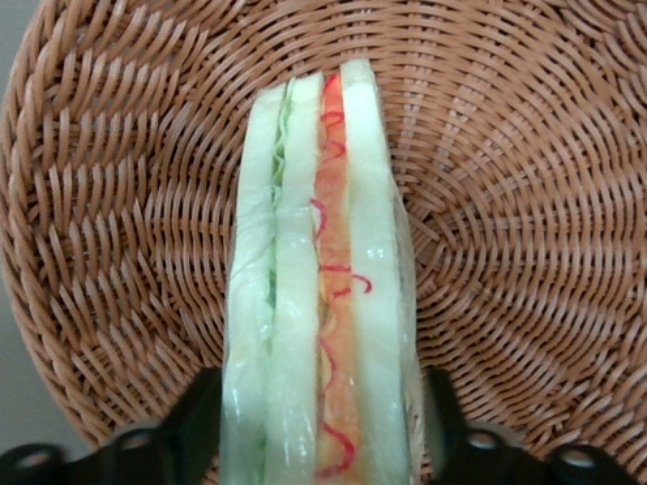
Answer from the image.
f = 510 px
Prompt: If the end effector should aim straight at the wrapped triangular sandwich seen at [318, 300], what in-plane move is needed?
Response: left by 0.1 cm; up by 3.6 cm

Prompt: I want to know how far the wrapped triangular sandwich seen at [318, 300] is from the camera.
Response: about 14.0 cm

